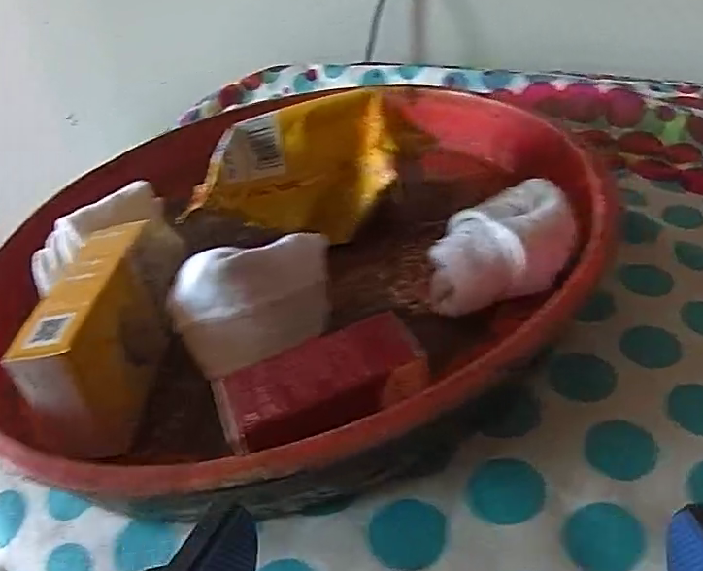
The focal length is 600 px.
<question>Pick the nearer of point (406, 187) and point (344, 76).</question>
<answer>point (406, 187)</answer>
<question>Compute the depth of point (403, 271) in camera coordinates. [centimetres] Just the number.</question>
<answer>26.9</answer>
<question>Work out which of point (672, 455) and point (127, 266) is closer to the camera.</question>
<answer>point (672, 455)</answer>
